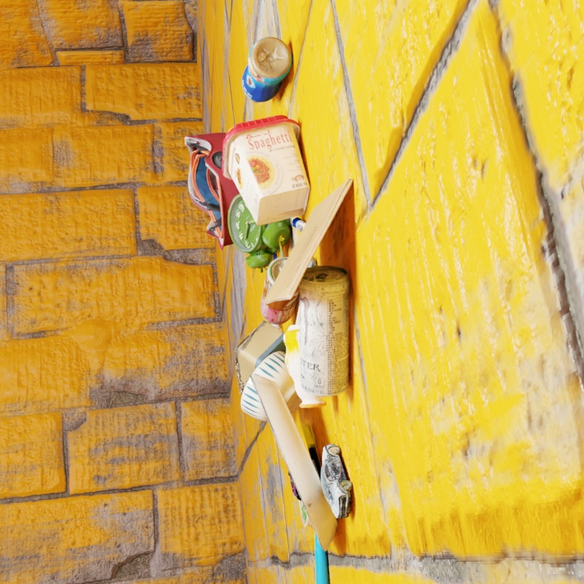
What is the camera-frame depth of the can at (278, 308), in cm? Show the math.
Edge pixels: (286, 257), (275, 324)
True span across the view ≈ 10.9 cm
Apparent span = sqrt((286 - 275)^2 + (324 - 257)^2) = 68 px
Focal length ≈ 760 px
Depth = focal length * true span / apparent span = 760 * 10.9 / 68 = 121.8 cm
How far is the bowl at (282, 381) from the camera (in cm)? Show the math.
Edge pixels: (272, 353), (291, 412)
True span across the view ≈ 10.1 cm
Apparent span = sqrt((291 - 272)^2 + (412 - 353)^2) = 62 px
Depth = focal length * true span / apparent span = 760 * 10.1 / 62 = 123.8 cm
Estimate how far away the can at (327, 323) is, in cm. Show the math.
Edge pixels: (323, 265), (322, 396)
True span across the view ≈ 15.3 cm
Apparent span = sqrt((323 - 322)^2 + (396 - 265)^2) = 131 px
Depth = focal length * true span / apparent span = 760 * 15.3 / 131 = 88.8 cm
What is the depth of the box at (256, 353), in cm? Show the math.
Edge pixels: (237, 378), (283, 332)
True span across the view ≈ 10.9 cm
Apparent span = sqrt((283 - 237)^2 + (378 - 332)^2) = 65 px
Depth = focal length * true span / apparent span = 760 * 10.9 / 65 = 127.4 cm
